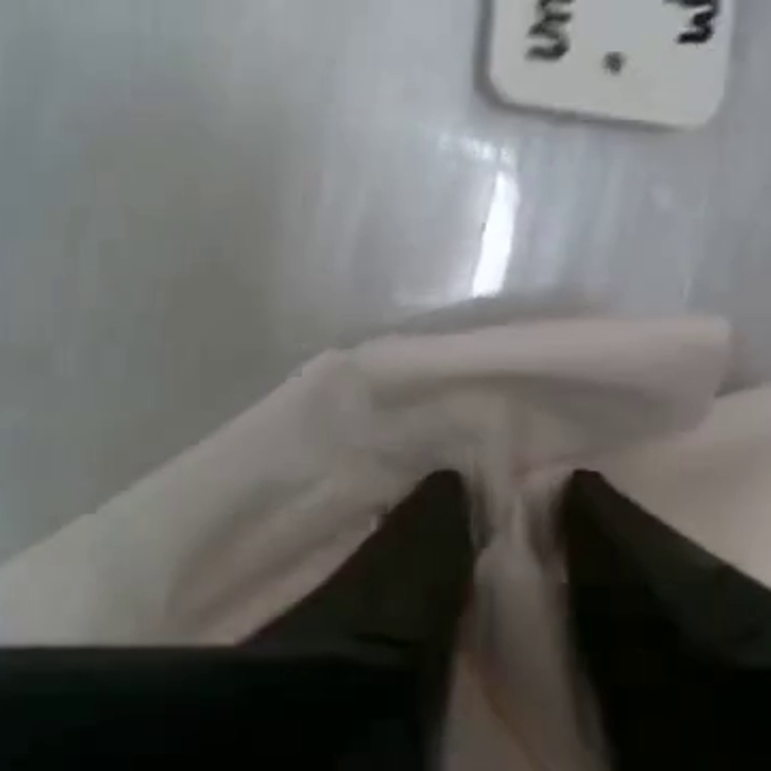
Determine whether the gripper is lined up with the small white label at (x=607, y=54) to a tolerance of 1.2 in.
no
